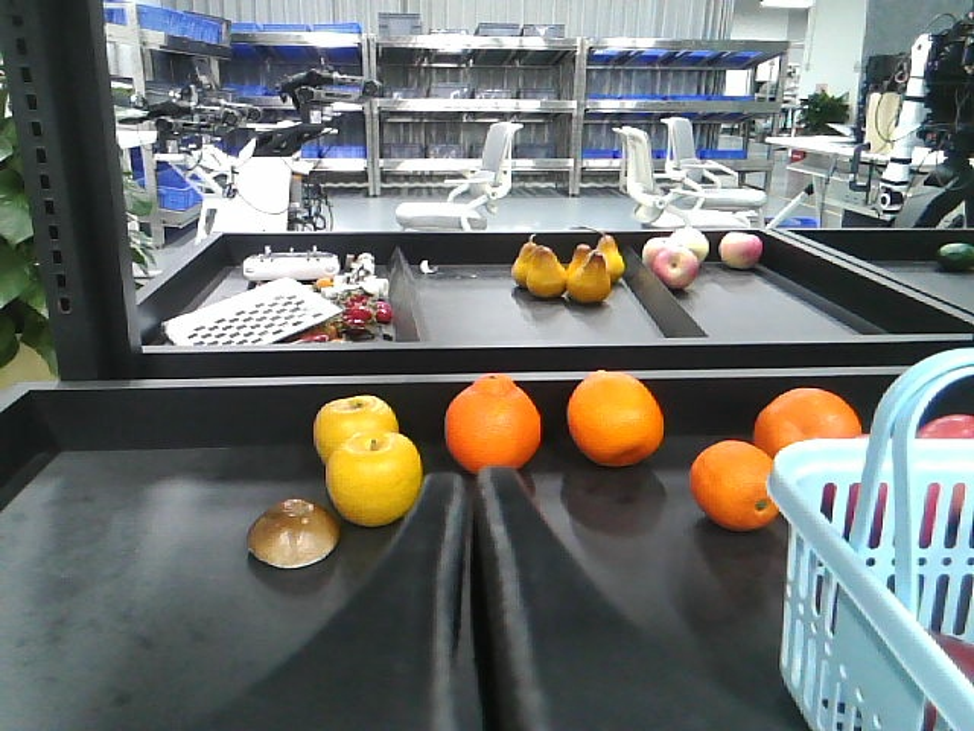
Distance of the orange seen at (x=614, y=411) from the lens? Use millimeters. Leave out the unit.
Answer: 715
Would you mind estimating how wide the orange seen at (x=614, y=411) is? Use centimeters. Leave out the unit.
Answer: 9.0
